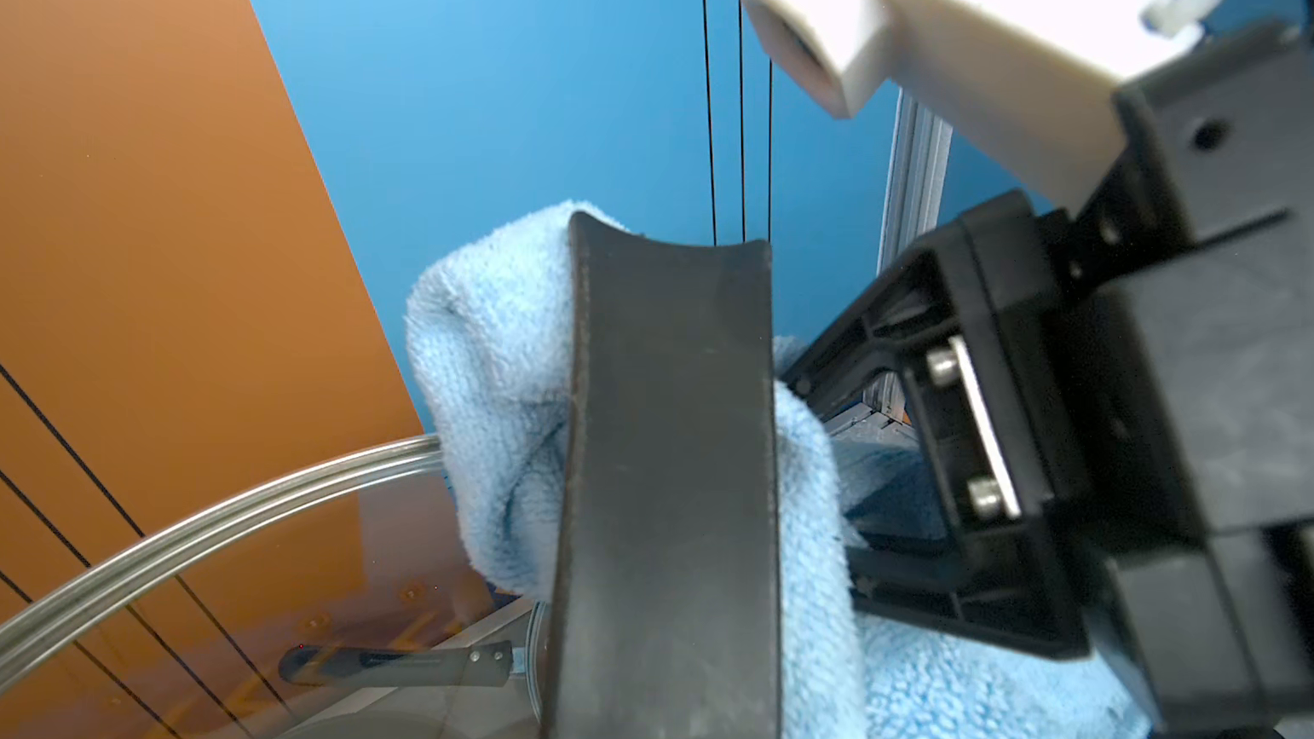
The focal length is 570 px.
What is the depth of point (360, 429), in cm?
46.5
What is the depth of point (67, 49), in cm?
29.7
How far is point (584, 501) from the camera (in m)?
0.080
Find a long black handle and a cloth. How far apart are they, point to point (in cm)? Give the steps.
Long black handle: at (312, 666), depth ≈ 42.8 cm
Cloth: at (1011, 738), depth ≈ 10.9 cm
Difference across the image ≈ 34.0 cm
Depth difference = 42.8 - 10.9 = 31.9 cm
Distance = sqrt(difference across the image^2 + depth difference^2) = sqrt(34.0^2 + 31.9^2) = 46.6 cm
